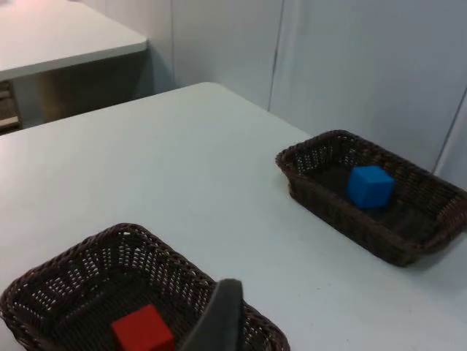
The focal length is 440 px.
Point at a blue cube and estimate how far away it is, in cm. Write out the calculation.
Location: (370, 186)
Endpoints: (347, 187), (392, 187)
Span in the image = 392 - 347 = 45 px
Physical span ~ 7.0 cm
Distance = focal length * physical span / span in the image = 440 * 7.0 / 45 = 68.4 cm
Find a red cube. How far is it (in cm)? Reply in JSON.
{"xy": [141, 330], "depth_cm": 47.0}
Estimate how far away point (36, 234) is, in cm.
66.3
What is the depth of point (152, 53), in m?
1.338
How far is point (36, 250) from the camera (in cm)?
63.7
